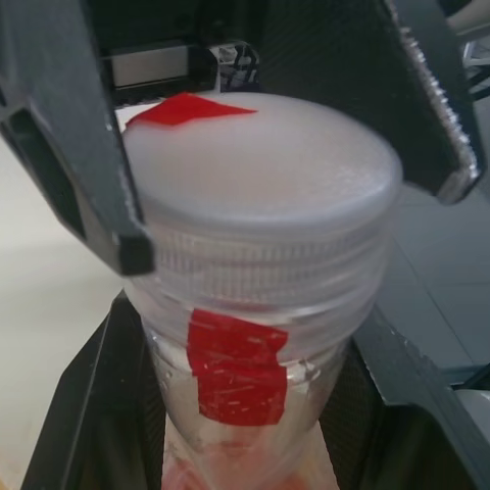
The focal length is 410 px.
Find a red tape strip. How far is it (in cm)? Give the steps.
Location: (238, 372)
Edges: (190, 365), (284, 374)
Apparent size = √((284 - 190)² + (374 - 365)²) = 94 px
True size ≈ 1.3 cm
Distance = focal length × true size / apparent size = 410 × 1.3 / 94 = 5.7 cm
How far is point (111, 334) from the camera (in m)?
0.07
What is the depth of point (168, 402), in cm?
6.6
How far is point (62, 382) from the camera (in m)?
0.06
